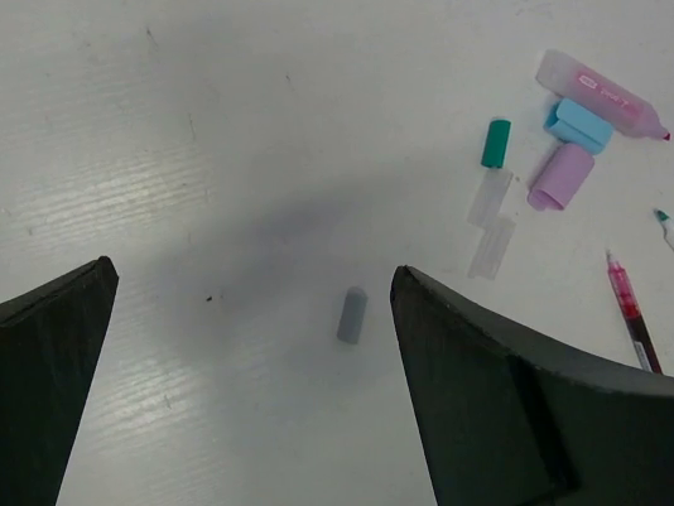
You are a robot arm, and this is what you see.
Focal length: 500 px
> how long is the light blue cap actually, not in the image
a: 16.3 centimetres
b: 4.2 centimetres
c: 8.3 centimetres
b: 4.2 centimetres
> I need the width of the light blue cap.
2.3 centimetres.
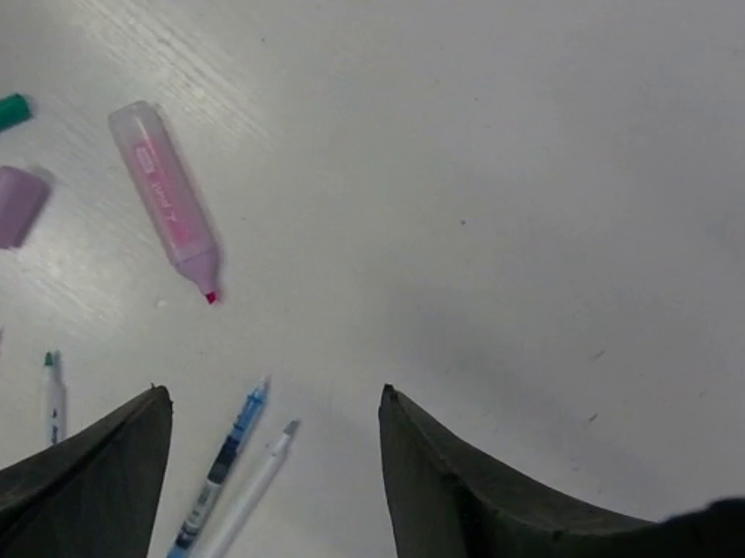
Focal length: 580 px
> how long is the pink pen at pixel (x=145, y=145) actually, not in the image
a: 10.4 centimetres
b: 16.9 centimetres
a: 10.4 centimetres
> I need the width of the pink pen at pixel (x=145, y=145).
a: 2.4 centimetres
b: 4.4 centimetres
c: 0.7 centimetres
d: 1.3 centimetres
a: 2.4 centimetres
